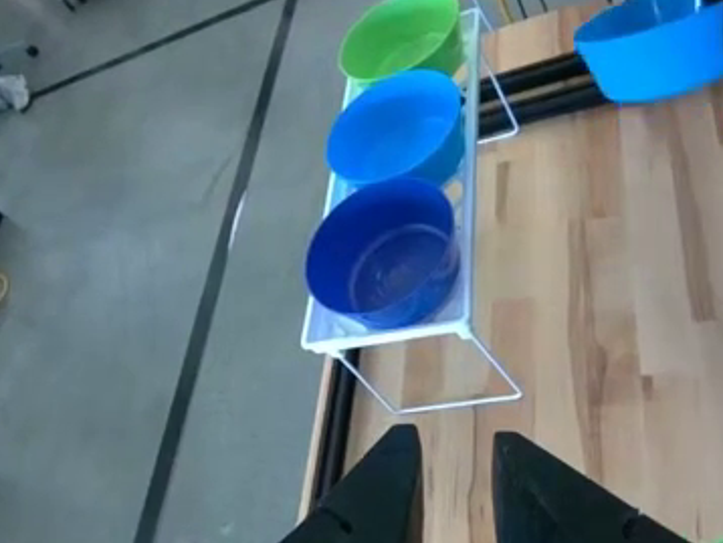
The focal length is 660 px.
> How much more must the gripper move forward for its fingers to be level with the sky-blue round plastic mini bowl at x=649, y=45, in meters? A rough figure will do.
0.35 m.
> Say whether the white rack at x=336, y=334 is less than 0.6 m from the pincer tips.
Yes.
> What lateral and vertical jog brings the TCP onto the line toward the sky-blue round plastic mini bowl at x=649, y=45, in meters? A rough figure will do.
Right 0.14 m; up 0.09 m.
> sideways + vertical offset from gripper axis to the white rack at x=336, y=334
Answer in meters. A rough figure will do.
Left 0.06 m; down 0.11 m.
